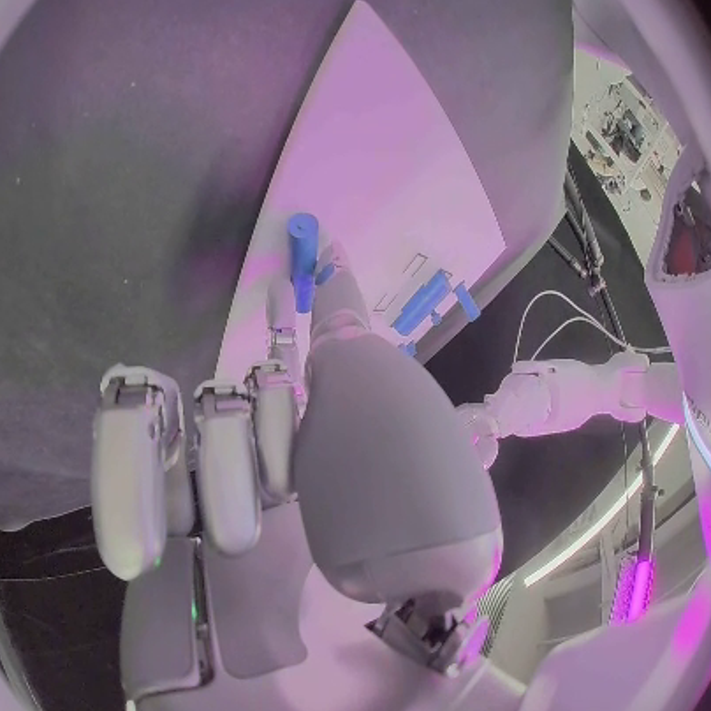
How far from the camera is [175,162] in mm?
54

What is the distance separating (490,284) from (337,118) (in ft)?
1.722

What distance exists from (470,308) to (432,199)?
0.577 ft

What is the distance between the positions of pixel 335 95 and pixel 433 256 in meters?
0.163

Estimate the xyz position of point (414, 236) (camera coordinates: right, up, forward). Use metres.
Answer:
(0.045, 0.071, 0.168)

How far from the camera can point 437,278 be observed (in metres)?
0.195

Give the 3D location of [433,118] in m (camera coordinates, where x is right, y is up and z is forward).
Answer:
(0.043, 0.095, 0.095)

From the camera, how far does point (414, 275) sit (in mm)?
188

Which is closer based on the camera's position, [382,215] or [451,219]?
[382,215]

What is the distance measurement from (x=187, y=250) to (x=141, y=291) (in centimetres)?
2.7

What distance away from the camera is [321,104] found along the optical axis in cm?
6.6

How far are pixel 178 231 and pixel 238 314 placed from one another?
2.20 inches

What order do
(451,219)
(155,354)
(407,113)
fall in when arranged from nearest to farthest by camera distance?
(407,113), (155,354), (451,219)

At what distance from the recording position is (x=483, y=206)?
19.4 centimetres

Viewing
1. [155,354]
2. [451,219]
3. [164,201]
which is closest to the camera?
[164,201]

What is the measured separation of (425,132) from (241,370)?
178 mm

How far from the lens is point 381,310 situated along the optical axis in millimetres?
207

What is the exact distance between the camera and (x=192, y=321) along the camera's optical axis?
11.1 centimetres

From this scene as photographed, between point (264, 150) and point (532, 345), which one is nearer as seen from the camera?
point (264, 150)

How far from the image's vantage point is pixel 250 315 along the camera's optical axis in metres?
0.132

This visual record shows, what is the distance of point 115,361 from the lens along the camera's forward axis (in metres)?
0.087

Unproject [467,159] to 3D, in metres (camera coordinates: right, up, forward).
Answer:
(0.078, 0.105, 0.132)

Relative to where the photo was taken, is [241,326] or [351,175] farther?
[241,326]
